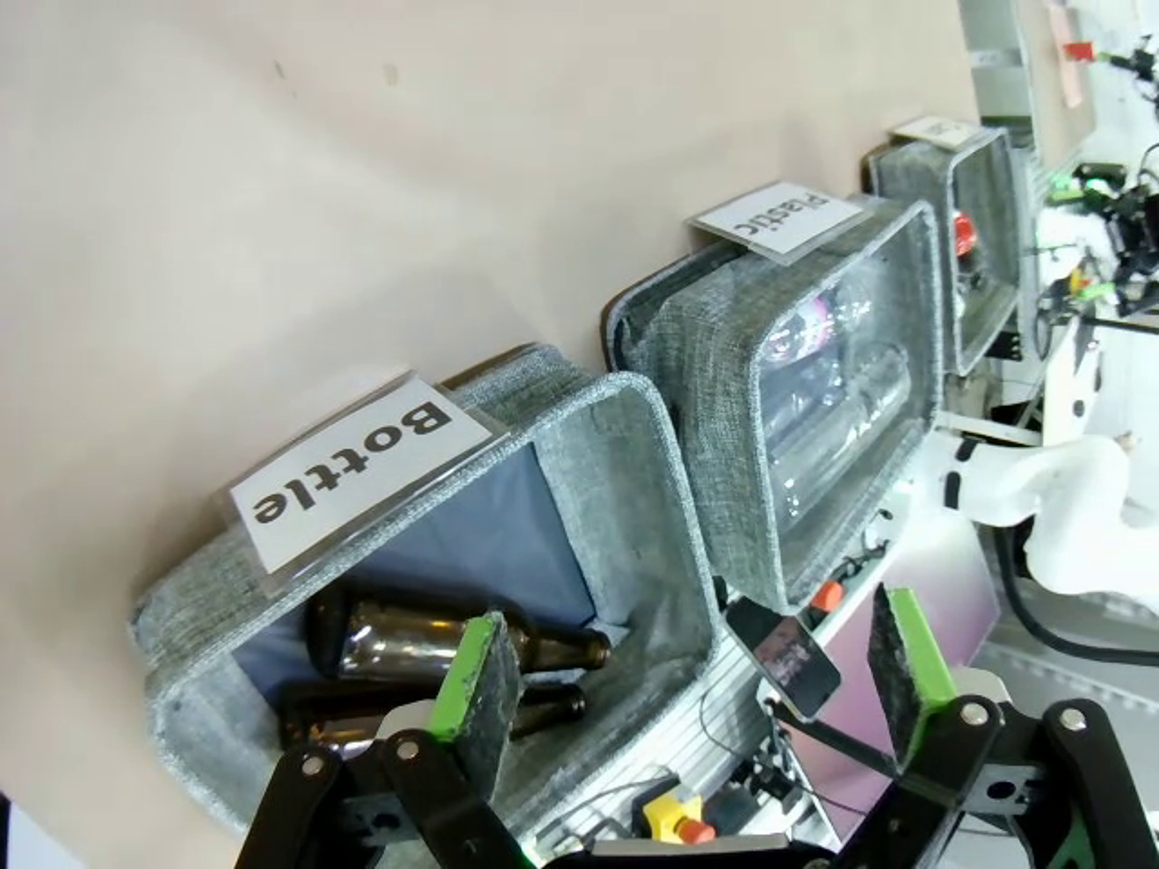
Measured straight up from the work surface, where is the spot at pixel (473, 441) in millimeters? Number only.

74

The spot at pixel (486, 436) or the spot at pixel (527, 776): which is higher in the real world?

spot at pixel (486, 436)

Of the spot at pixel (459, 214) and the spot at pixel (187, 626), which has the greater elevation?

spot at pixel (187, 626)

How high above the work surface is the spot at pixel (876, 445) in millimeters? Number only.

55

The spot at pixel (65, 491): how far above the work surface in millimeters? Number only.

0

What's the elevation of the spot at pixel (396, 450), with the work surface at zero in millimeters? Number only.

53

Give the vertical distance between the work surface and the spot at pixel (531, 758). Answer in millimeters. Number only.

39

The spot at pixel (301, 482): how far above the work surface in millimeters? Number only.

34

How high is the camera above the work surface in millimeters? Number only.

315

